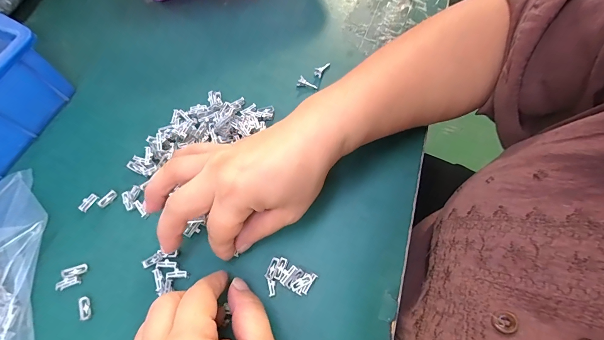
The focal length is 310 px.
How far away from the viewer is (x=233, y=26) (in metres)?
0.35

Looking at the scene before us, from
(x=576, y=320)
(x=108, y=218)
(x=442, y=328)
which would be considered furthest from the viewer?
(x=108, y=218)

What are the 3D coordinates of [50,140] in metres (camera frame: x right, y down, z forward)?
(-0.248, -0.029, 0.304)

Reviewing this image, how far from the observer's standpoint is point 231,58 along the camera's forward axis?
13.08 inches

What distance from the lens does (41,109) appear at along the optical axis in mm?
297

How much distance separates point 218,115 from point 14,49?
0.562ft

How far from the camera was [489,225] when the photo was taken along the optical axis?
20.3 centimetres

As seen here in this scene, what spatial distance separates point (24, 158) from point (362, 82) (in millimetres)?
322

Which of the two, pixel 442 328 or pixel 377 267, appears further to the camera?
pixel 377 267

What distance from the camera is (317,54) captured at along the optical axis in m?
0.33

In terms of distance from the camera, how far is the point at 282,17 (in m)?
0.35

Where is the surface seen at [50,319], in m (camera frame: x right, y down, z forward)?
(-0.194, 0.115, 0.237)

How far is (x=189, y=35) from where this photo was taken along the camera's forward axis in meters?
0.35

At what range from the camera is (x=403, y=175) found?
0.27 meters

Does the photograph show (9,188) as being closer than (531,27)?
No

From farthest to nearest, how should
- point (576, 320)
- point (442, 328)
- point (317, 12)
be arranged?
point (317, 12) > point (442, 328) > point (576, 320)

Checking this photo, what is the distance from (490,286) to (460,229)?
4.3 centimetres

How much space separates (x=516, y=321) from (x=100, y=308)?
0.930 ft

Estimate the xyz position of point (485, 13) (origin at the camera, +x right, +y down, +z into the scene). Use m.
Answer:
(0.146, -0.124, 0.245)

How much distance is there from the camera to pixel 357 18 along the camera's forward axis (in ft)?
1.13

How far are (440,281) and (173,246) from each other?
0.19 meters

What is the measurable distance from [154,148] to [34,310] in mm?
153

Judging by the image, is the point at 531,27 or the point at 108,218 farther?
the point at 108,218
